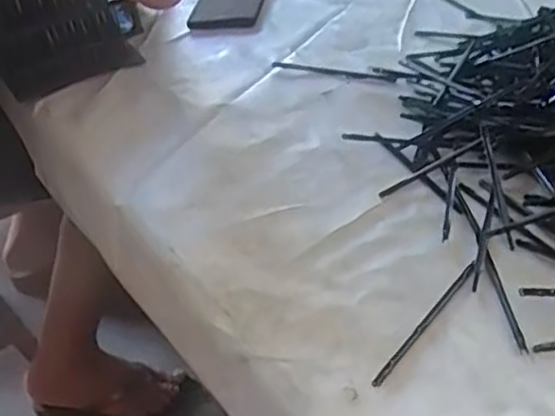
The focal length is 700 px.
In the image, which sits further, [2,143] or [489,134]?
[2,143]

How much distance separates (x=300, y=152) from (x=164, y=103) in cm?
16.9

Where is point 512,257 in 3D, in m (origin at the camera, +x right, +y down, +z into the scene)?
(0.175, 0.037, 0.512)

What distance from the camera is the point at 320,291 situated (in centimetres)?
51.9

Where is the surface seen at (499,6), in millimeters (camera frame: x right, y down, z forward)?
(279, -254, 862)

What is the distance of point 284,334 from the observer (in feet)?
1.584

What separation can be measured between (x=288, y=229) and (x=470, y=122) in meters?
0.196

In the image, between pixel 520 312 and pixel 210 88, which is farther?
pixel 210 88

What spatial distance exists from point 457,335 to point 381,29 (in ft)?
1.474

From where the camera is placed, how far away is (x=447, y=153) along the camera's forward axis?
610 mm

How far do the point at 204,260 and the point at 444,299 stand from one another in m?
0.183

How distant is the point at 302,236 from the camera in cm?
55.9

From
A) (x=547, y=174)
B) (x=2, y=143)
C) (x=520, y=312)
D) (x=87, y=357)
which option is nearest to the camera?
(x=520, y=312)

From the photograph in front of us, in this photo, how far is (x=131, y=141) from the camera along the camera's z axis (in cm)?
67.5

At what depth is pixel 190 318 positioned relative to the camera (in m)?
0.529

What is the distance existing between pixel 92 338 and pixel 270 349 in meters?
0.690

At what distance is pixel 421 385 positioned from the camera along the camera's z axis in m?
0.444

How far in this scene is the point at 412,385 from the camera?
1.460 feet

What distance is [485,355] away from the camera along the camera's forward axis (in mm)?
456

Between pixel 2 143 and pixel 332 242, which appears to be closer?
pixel 332 242

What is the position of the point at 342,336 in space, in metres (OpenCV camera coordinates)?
(0.045, 0.089, 0.480)

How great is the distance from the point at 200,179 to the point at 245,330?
6.77 inches

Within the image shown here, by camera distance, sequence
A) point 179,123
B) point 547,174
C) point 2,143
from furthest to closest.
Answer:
point 2,143 > point 179,123 > point 547,174
